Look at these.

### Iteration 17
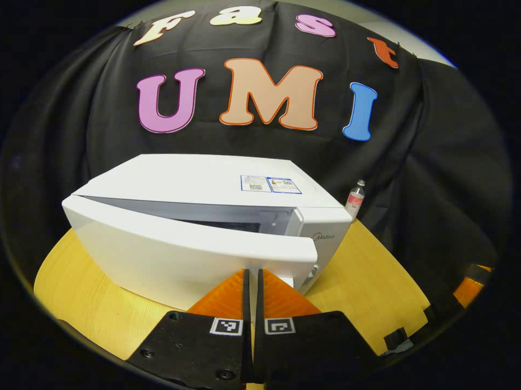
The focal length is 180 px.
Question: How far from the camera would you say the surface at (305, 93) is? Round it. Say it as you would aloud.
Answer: Fifty centimetres.

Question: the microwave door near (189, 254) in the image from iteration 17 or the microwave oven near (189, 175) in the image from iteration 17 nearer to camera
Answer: The microwave door.

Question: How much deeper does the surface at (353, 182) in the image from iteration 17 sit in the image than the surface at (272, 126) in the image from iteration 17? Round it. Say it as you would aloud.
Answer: Ten centimetres.


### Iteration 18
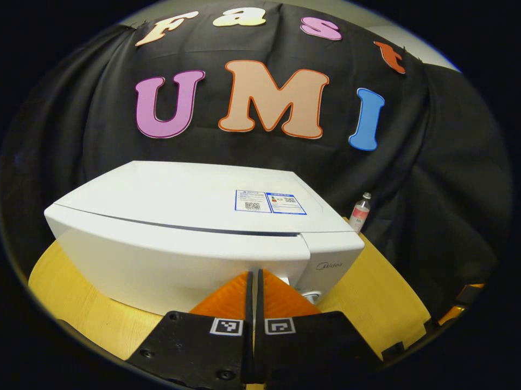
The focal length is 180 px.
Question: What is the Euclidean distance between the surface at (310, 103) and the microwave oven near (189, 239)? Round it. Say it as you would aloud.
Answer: Fifty-eight centimetres.

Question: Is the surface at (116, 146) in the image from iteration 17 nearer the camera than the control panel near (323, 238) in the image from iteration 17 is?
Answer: No.

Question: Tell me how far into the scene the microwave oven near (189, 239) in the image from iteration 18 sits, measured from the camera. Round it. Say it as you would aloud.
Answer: Thirteen centimetres.

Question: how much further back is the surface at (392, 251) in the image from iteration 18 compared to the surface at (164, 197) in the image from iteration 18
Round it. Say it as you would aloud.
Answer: Forty-nine centimetres.

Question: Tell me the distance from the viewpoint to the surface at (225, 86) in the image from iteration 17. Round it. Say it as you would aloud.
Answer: Forty-eight centimetres.

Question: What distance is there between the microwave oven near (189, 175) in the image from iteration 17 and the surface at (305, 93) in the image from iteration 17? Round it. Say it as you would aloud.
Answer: Fifty-three centimetres.

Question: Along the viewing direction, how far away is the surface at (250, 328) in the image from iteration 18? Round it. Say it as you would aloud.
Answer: Six centimetres.

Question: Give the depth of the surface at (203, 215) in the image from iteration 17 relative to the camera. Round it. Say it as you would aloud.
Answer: Nineteen centimetres.

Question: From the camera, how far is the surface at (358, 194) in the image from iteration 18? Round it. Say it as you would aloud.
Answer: Sixty-three centimetres.

